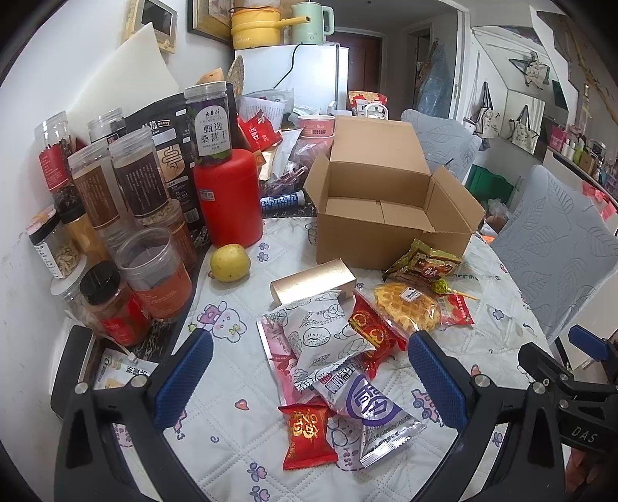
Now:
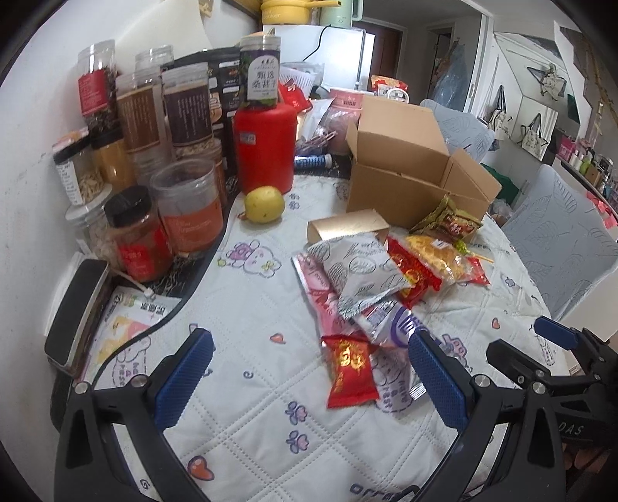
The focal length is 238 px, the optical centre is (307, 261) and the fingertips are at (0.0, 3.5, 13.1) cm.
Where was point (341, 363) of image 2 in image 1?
[294, 433]
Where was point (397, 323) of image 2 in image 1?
[353, 393]
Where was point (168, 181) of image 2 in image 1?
[133, 253]
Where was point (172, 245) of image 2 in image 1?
[147, 312]
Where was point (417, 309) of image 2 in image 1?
[385, 367]
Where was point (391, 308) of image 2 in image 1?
[348, 375]
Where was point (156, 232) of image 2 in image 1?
[130, 303]
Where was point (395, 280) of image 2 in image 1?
[355, 345]
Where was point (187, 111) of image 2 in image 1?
[137, 184]
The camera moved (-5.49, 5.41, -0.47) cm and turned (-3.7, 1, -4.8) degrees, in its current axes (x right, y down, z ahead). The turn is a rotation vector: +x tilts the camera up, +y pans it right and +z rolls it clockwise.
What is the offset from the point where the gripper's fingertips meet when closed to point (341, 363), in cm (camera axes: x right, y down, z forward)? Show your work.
Same point in image 1: (294, 433)
Lens distortion: too large to triangulate
Depth by eye ≈ 18.3 cm
Right of the camera ≈ 2.8 cm
Down from the camera ≈ 8.4 cm
From the fingertips = (right, down, depth) − fingertips = (2.8, 8.4, 18.3) − (0.0, 3.5, 13.1) = (2.8, 4.9, 5.2) cm
Between the fingers? no
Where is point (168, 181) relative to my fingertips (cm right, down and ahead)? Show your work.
Same point in image 1: (133, 253)
Lens distortion: too large to triangulate
Depth by eye ≈ 24.6 cm
Right of the camera ≈ -17.3 cm
Down from the camera ≈ -9.9 cm
From the fingertips = (right, down, depth) − fingertips = (-17.3, -9.9, 24.6) − (0.0, 3.5, 13.1) = (-17.3, -13.4, 11.5) cm
Between the fingers? no
